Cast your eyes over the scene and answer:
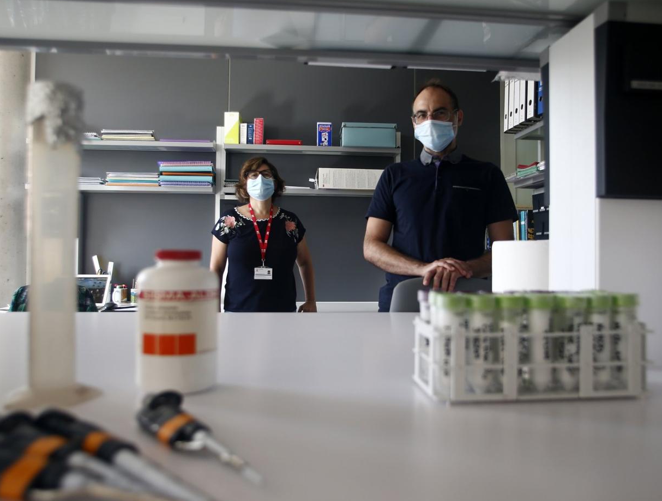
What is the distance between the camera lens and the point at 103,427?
0.44 meters

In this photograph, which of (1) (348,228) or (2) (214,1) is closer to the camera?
(2) (214,1)

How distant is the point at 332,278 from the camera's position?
3.80 m

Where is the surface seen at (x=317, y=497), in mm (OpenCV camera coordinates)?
(-10, 171, 334)

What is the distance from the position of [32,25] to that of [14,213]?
277 cm

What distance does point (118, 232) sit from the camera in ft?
12.1

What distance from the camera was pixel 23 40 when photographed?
890 millimetres

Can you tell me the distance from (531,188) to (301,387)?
3569 millimetres

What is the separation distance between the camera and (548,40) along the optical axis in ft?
2.85

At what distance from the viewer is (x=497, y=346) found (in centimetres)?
54

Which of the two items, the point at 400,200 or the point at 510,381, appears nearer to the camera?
the point at 510,381

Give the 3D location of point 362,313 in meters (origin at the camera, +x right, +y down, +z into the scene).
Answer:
(0.08, 0.16, 1.24)

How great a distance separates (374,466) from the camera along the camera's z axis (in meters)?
0.38

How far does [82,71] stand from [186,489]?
13.6 ft

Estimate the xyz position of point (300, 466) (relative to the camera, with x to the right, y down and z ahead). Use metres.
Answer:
(-0.02, 0.17, 0.38)

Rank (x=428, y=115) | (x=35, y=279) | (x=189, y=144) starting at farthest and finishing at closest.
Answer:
(x=189, y=144) → (x=428, y=115) → (x=35, y=279)

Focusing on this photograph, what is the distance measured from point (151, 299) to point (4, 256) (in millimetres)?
3225

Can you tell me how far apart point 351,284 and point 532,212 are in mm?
1420

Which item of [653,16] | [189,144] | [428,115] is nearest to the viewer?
[653,16]

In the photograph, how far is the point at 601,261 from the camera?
71 centimetres

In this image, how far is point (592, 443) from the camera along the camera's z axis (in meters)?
0.43

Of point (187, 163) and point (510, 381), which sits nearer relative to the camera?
point (510, 381)

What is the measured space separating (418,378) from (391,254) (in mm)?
1380
